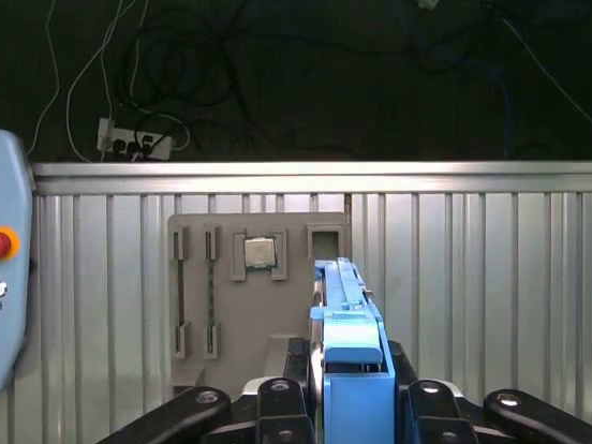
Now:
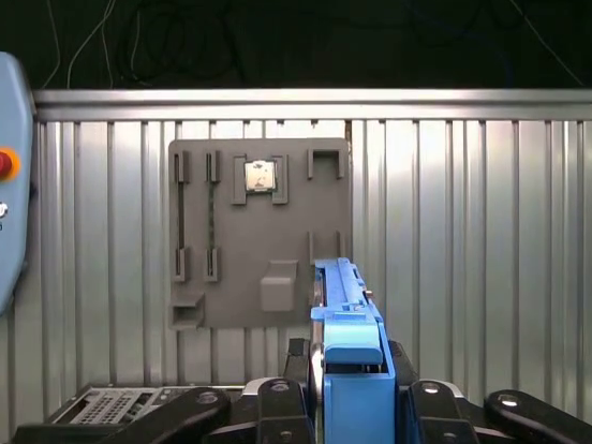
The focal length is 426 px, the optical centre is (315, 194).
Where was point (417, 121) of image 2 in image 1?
[417, 194]
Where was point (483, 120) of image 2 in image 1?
[482, 193]
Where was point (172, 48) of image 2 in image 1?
[171, 75]
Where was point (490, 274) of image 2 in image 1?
[489, 346]
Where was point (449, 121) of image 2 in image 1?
[449, 194]
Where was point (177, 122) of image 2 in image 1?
[176, 196]
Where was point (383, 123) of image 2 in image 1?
[382, 197]
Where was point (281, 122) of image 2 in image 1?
[281, 196]
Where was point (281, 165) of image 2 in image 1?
[280, 241]
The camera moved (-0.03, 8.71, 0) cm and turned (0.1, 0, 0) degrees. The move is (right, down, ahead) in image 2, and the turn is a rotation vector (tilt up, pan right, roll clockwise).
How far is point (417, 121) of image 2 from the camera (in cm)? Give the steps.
Same point in image 1: (417, 194)
Lens distortion: small
With the camera's turn undone = (417, 194) rotated by (-0.1, 0, 0) degrees = (417, 195)
Shift in y = 195 - 121 = 74 px
Pixels from centre = 195 - 194 = 1 px
Depth = (focal length * move down - pixels from centre * move ahead) / shift = (426 * 8.71 - 1 * 0) / 74 = (3710.46 - 0) / 74 = 3710.46 / 74 = 50.1 cm
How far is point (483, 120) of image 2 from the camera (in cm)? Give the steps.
Same point in image 1: (482, 193)
Lens distortion: small
With the camera's turn undone = (482, 193) rotated by (-0.1, 0, 0) degrees = (482, 194)
Shift in y = 194 - 120 = 74 px
Pixels from centre = 194 - 194 = 0 px
Depth = (focal length * move down - pixels from centre * move ahead) / shift = (426 * 8.71 - 0 * 0) / 74 = (3710.46 - 0) / 74 = 3710.46 / 74 = 50.1 cm
